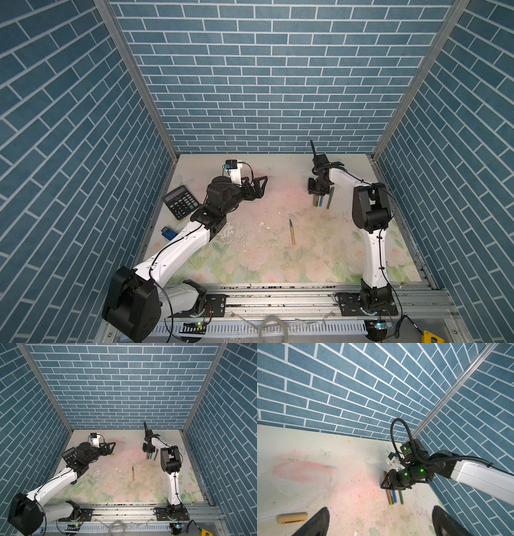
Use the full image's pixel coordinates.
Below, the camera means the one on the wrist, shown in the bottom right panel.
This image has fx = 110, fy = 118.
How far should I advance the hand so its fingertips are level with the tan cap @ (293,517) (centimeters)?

The tan cap @ (293,517) is 10.4 cm ahead.

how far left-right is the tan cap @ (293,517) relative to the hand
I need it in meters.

0.208 m to the left, roughly.

